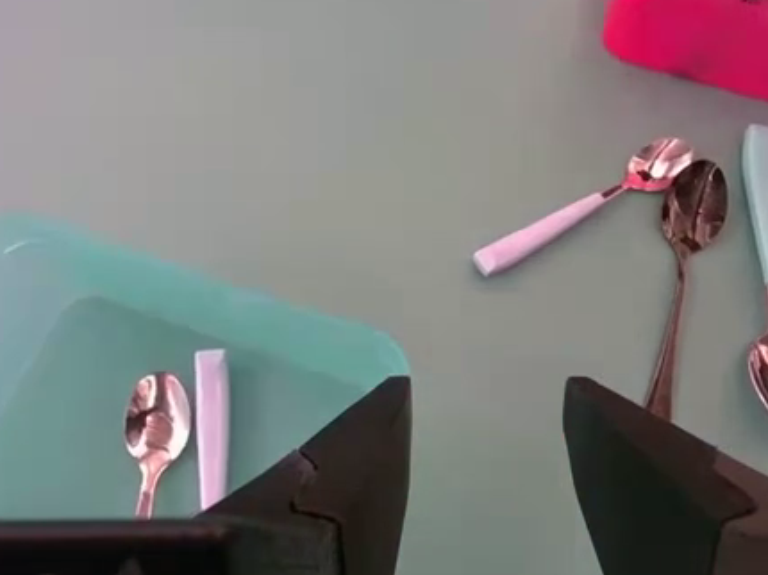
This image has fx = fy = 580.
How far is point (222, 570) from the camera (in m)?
0.04
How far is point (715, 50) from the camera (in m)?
0.36
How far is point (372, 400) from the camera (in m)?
0.09
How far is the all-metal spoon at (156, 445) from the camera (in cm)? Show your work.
Physical size ≈ 2.5 cm
Edges: (127, 445), (184, 445)
Size in pixels = 184 - 127 = 57 px
Depth = focal length · physical size / size in pixels = 580 · 2.5 / 57 = 25.4 cm
